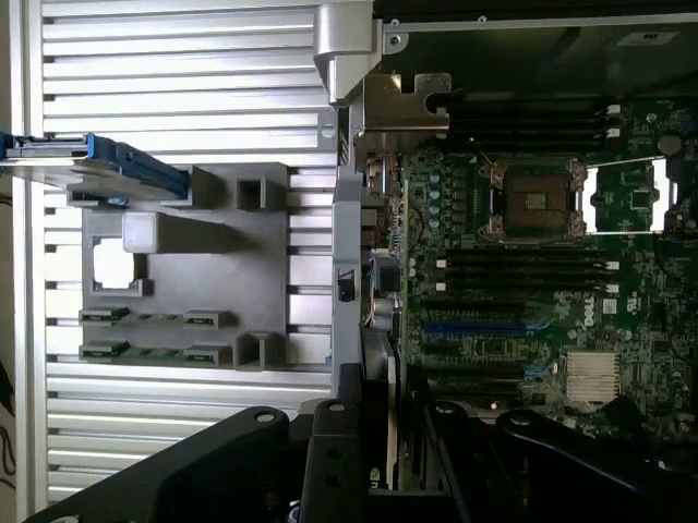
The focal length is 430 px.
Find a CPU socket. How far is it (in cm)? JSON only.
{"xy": [534, 191], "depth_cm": 38.7}
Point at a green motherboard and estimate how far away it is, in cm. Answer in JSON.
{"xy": [549, 311], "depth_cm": 39.0}
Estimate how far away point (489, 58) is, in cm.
29.5
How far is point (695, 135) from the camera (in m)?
0.373
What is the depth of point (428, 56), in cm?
28.9
